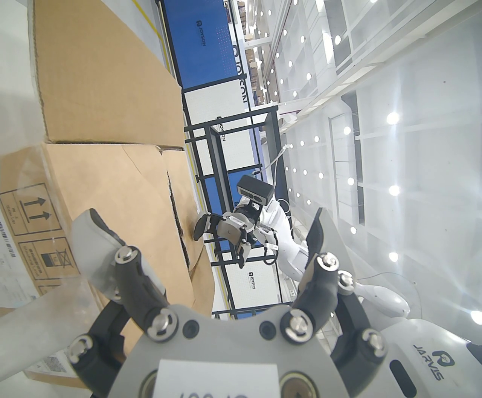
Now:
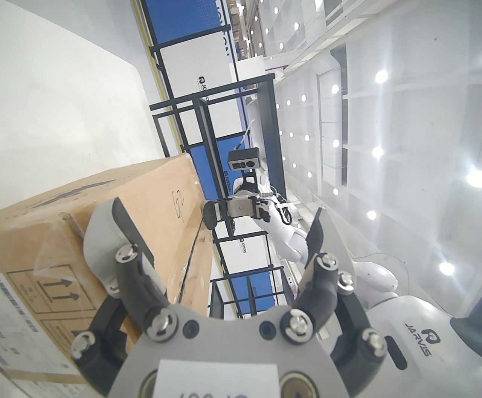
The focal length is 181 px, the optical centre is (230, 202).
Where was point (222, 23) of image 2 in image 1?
[239, 73]
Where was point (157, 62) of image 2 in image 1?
[182, 104]
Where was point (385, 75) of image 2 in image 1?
[396, 116]
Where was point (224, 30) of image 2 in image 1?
[242, 79]
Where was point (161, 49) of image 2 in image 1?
[185, 94]
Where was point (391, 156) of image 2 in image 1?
[410, 195]
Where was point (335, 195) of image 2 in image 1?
[353, 234]
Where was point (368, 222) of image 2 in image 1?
[390, 264]
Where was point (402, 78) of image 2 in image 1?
[414, 119]
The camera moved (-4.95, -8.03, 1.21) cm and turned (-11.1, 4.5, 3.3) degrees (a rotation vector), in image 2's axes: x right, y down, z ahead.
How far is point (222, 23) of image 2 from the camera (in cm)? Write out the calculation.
In image 1: (239, 73)
Lens distortion: too large to triangulate
Depth by eye ≈ 235.9 cm
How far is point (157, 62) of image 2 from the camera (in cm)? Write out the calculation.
In image 1: (182, 104)
Lens distortion: too large to triangulate
Depth by eye ≈ 254.5 cm
